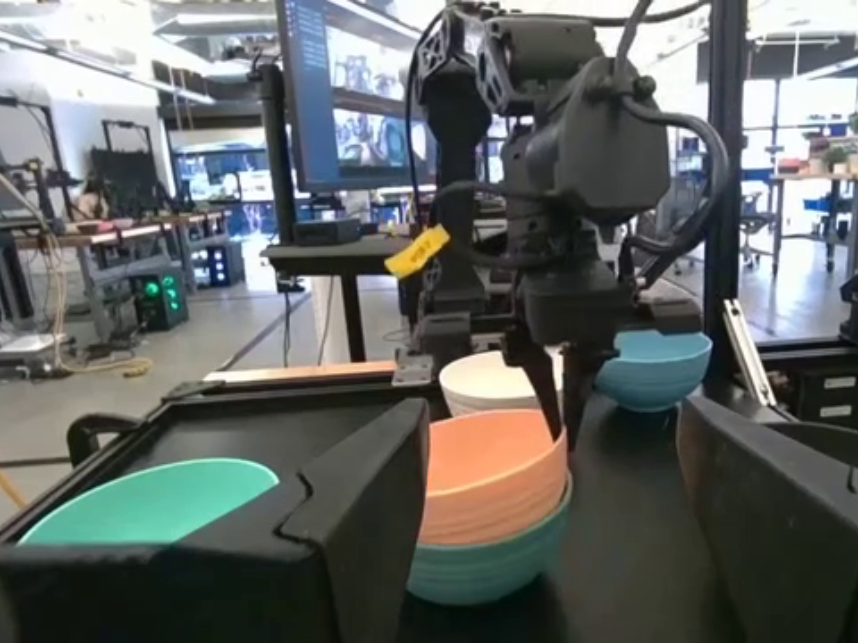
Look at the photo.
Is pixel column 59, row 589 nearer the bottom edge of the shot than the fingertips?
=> yes
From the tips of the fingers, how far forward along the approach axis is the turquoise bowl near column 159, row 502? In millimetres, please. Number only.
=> 263
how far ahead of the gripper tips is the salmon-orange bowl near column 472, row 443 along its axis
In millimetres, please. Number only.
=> 311
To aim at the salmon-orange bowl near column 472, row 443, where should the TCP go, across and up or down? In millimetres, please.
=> left 36, down 192
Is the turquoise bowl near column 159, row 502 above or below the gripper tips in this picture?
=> below
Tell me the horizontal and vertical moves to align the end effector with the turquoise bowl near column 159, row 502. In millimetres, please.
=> left 269, down 216
